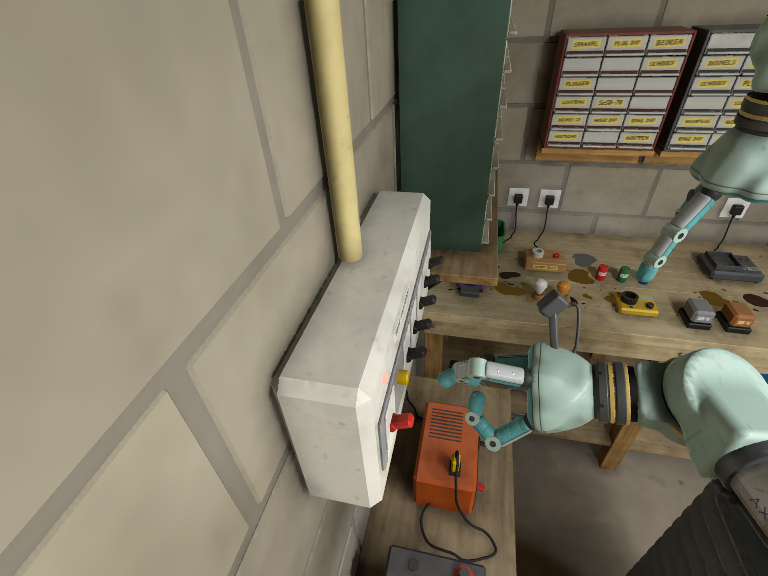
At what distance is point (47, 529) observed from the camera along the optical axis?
0.182 meters

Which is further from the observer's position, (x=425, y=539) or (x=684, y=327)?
(x=684, y=327)

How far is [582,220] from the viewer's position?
176.0 centimetres

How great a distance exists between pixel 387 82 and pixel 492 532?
985 mm

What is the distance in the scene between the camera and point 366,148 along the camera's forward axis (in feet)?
2.058

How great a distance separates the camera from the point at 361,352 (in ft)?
1.281

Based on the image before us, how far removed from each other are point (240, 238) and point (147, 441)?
0.151 meters

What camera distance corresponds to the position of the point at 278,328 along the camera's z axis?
0.386 m

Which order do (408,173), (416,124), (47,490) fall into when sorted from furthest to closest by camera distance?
(408,173) > (416,124) > (47,490)

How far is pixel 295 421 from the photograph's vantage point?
39.1 centimetres

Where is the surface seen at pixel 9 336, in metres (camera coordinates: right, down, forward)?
(-0.147, 0.019, 0.157)

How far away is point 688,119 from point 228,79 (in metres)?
1.594

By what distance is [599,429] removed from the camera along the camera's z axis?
1.779 m

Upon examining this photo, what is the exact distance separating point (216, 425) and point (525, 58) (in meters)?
1.609

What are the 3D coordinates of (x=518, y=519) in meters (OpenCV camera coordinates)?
(0.566, 0.974, 1.675)

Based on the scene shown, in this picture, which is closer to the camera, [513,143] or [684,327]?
[684,327]

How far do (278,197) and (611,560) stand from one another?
191.0 cm

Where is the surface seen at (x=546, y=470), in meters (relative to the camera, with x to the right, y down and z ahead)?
(0.749, 0.841, 1.835)

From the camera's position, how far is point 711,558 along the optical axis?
64.8cm

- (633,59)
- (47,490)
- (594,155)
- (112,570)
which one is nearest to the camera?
(47,490)

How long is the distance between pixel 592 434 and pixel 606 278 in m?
0.728

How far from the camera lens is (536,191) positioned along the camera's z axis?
1728 mm

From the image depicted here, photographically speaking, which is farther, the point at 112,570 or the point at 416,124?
the point at 416,124
